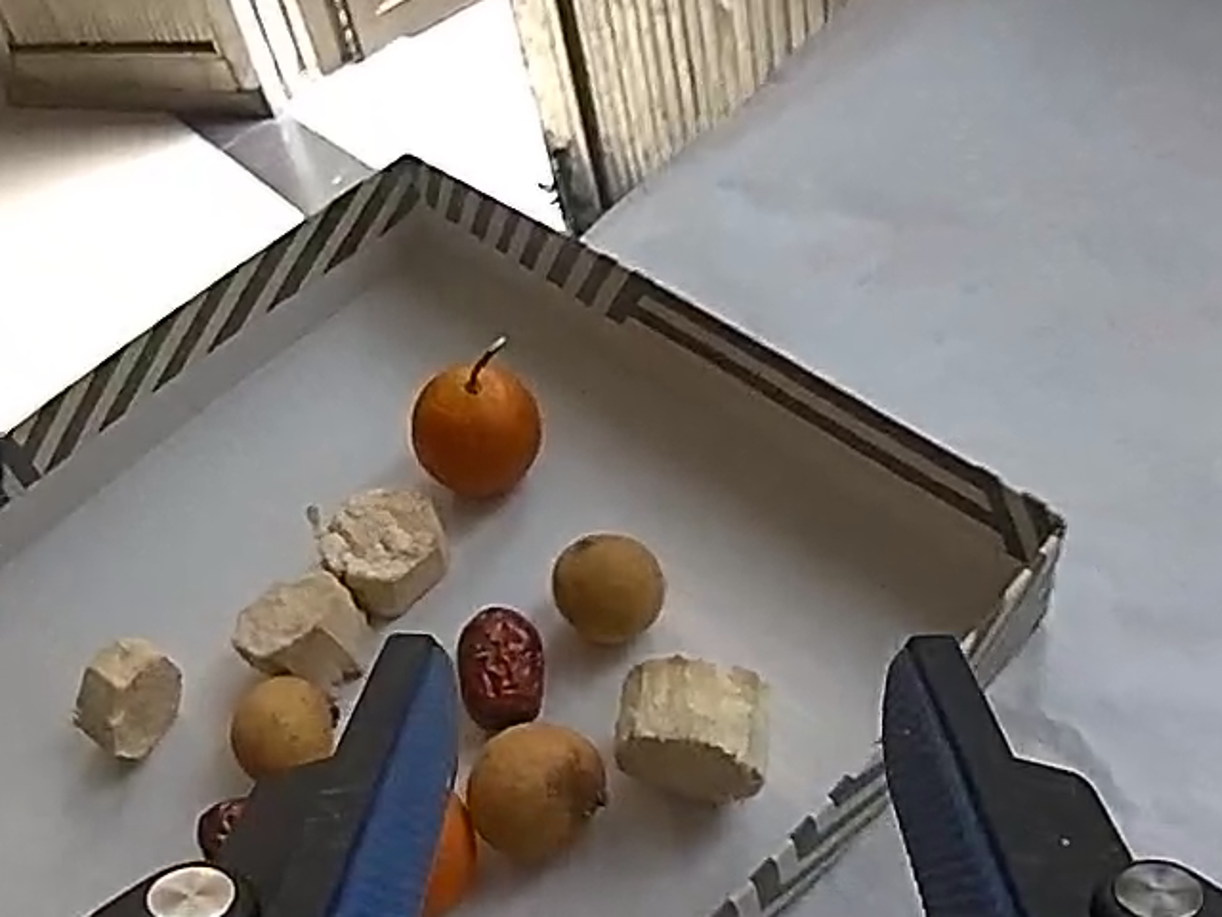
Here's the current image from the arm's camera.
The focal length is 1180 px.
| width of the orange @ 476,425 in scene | 0.033 meters |
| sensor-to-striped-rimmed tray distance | 0.270 meters |
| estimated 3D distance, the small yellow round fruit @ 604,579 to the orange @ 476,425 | 0.053 meters |
